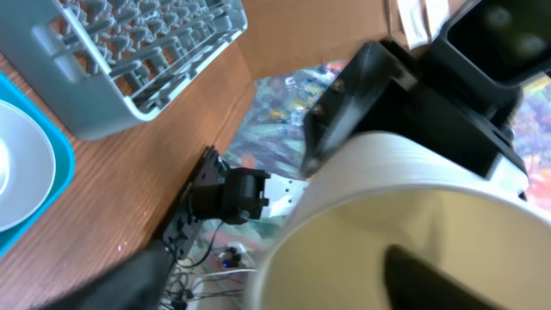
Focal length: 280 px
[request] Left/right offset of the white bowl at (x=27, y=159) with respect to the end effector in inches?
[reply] Left 10.0 in
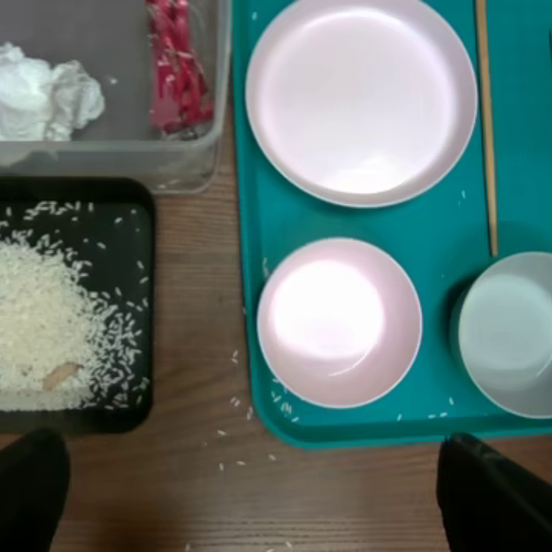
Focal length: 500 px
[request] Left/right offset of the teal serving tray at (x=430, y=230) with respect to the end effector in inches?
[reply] Right 5.6 in
